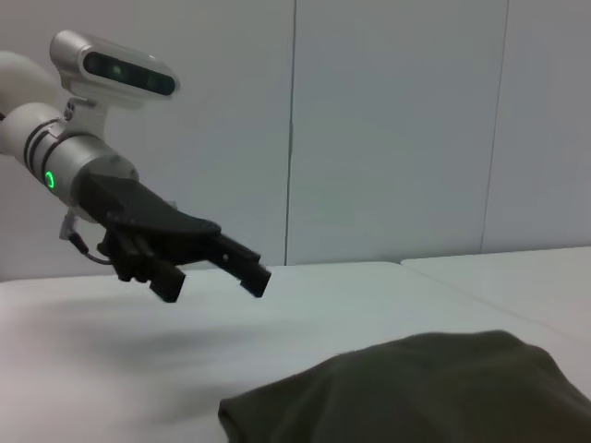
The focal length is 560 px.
From the spot at (x=332, y=244), how far is the spot at (x=550, y=58)?
A: 0.26 m
B: 0.51 m
Answer:
B
From the spot at (x=213, y=408), how far is the spot at (x=131, y=213)?
A: 0.16 m
B: 0.10 m
Answer:
A
From the spot at (x=159, y=269), how far is the spot at (x=42, y=300)?
A: 0.34 m
B: 1.08 m
C: 1.93 m
D: 0.60 m
Answer:
A
Depth of the spot at (x=550, y=58) from the viewer?
A: 1.00 m
B: 0.69 m
Answer:
A
Which would the camera see as farther away: the spot at (x=488, y=60) or the spot at (x=159, y=269)?
A: the spot at (x=488, y=60)
B: the spot at (x=159, y=269)
Answer:
A
Estimate the distance from the camera to the spot at (x=213, y=408).
A: 1.84 m
B: 0.44 m
C: 0.21 m
D: 0.90 m
Answer:
B
Give me the range from the camera to the spot at (x=42, y=300).
A: 0.67 m
B: 1.44 m
C: 3.09 m
Answer:
A
The spot at (x=131, y=213) closer than 0.95 m to the lens?
A: No
B: Yes
Answer:
B
